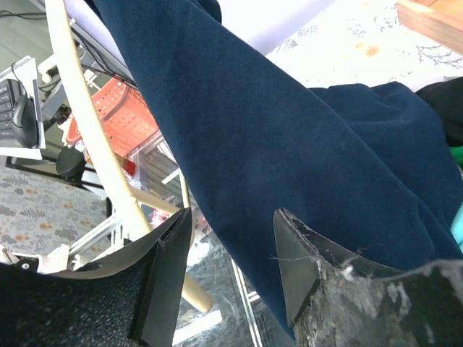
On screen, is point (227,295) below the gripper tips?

yes

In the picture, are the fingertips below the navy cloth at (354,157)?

yes

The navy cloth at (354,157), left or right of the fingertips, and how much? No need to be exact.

right by 9 cm

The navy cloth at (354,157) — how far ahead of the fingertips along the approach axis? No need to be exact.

6 cm

